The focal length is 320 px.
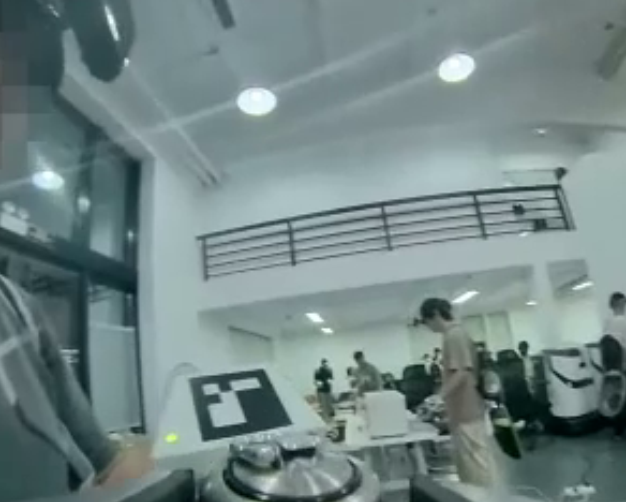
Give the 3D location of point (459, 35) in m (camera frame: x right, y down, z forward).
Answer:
(2.316, -3.502, 4.711)

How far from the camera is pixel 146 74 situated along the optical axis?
161.88 inches

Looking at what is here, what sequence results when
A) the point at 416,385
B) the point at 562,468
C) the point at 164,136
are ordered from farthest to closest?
the point at 164,136 > the point at 416,385 > the point at 562,468

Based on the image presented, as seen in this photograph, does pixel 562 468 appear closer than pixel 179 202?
Yes

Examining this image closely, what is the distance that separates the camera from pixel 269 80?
4791 millimetres

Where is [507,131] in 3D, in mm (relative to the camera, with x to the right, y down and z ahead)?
(4007, -2596, 6308)

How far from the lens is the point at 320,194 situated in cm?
576.5

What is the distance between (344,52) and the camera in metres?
4.628

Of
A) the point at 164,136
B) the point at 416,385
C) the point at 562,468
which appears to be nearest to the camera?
the point at 562,468

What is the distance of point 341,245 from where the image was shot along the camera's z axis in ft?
17.711

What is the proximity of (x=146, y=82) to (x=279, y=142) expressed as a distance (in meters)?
2.466

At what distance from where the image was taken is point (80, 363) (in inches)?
134.66

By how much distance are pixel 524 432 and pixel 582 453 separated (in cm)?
100.9

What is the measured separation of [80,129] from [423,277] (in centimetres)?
573.5

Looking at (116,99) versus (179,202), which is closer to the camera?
(116,99)

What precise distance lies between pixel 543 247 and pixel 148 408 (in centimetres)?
657.1

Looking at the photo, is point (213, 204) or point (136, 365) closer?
point (136, 365)

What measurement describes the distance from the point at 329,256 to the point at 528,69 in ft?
16.554

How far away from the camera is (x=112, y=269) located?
4.225 metres

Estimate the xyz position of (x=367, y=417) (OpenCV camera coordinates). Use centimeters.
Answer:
(38.6, 111.4, 199.7)

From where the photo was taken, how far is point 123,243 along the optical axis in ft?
15.713

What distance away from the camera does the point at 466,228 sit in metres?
5.261

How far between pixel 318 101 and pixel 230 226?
259.3 centimetres
